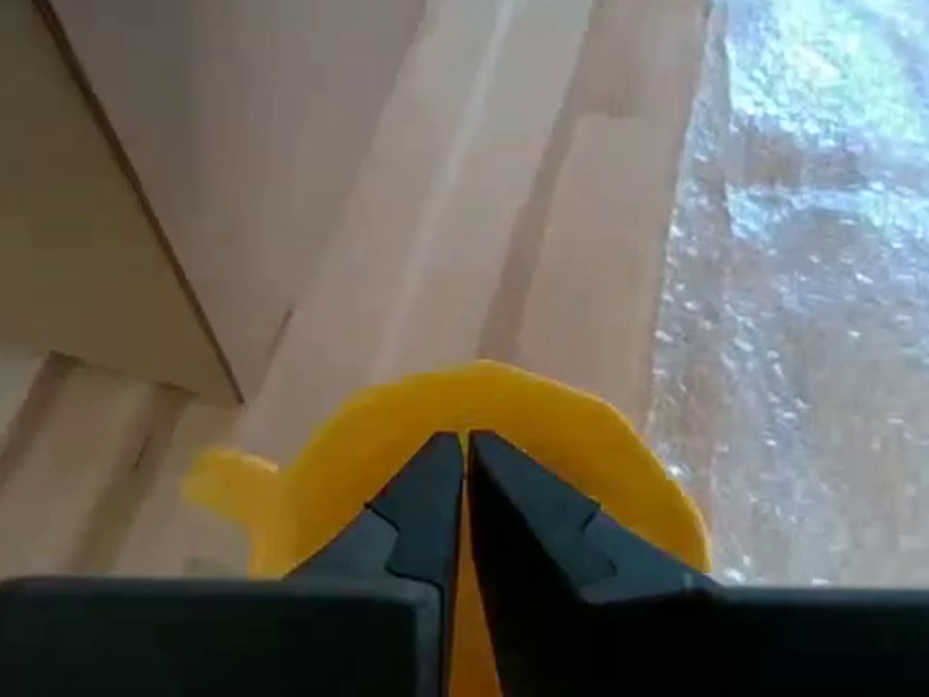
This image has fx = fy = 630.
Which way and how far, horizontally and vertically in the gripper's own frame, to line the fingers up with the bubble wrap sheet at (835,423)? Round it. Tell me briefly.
Move the gripper 6 inches right and 2 inches down.
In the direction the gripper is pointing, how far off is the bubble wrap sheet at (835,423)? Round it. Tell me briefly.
The bubble wrap sheet at (835,423): 4 inches.
